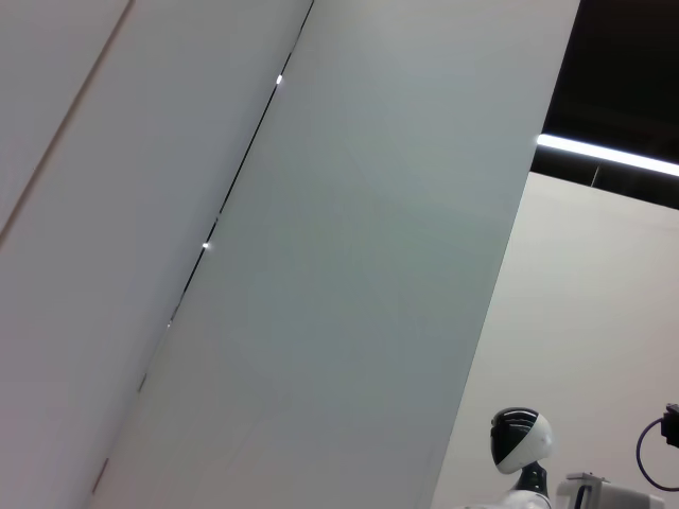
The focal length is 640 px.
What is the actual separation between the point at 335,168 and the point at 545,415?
7.558 ft

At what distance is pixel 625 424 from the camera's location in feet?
9.25

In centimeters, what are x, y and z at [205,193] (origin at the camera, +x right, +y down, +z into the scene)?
(-16.5, -8.3, 84.0)

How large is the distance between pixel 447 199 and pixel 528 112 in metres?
0.18

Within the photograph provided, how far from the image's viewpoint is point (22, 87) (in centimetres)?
46.3

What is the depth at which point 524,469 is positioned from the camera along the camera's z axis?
200.1cm

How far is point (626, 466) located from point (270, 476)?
2.41m

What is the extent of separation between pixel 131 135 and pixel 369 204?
37.1cm

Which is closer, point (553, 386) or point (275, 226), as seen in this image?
point (275, 226)

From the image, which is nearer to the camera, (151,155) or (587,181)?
(151,155)

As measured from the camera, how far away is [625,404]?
285.2 cm

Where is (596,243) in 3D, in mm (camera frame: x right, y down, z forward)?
(1289, -69, 3179)

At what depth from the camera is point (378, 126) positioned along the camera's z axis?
0.94m

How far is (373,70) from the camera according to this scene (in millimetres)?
970

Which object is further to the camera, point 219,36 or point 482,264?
point 482,264

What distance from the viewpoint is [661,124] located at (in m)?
3.52

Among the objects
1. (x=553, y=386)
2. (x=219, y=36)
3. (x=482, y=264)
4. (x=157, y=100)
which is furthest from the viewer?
(x=553, y=386)

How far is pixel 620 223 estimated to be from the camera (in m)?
3.22

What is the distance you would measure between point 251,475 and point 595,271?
2703mm

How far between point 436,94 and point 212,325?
458mm

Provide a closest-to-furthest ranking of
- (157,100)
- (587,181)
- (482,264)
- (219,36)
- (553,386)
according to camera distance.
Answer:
(157,100) → (219,36) → (482,264) → (553,386) → (587,181)

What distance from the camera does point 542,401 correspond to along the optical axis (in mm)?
2816

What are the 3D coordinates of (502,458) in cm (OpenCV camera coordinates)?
(52.1, 61.9, 200.0)
